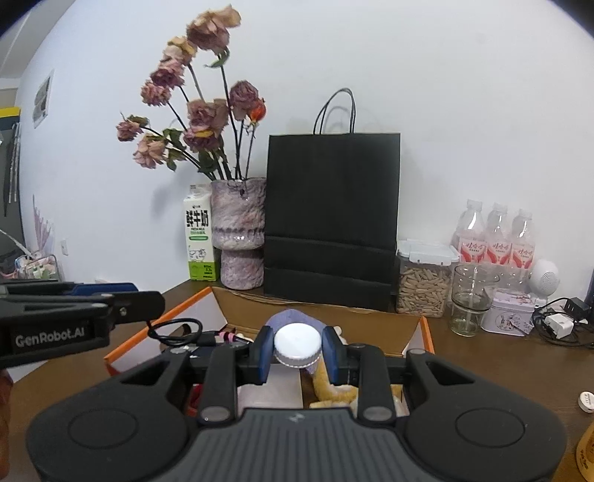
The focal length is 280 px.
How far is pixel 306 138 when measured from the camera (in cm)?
46.7

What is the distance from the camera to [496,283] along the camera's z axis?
43.2 cm

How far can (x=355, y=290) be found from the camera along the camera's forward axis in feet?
1.65

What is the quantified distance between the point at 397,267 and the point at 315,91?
417 millimetres

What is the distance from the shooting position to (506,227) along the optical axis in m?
0.44

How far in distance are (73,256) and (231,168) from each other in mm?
1219

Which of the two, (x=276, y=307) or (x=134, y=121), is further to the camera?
(x=134, y=121)

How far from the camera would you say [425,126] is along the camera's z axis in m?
0.47

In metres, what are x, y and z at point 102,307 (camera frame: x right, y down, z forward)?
(-0.083, 0.017, 0.095)

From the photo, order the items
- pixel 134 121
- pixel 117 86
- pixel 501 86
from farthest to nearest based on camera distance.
1. pixel 117 86
2. pixel 134 121
3. pixel 501 86

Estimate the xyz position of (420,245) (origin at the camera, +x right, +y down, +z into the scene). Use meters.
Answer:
(0.241, -0.044, 0.505)

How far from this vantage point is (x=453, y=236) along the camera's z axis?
50.9cm

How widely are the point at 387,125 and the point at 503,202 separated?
29.5 cm

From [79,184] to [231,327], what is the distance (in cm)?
114.5

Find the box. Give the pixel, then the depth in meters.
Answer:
(375,326), 0.364 meters

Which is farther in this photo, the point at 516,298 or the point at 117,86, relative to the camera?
the point at 117,86

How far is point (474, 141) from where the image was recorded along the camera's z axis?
0.44m

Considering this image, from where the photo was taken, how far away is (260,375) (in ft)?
0.30
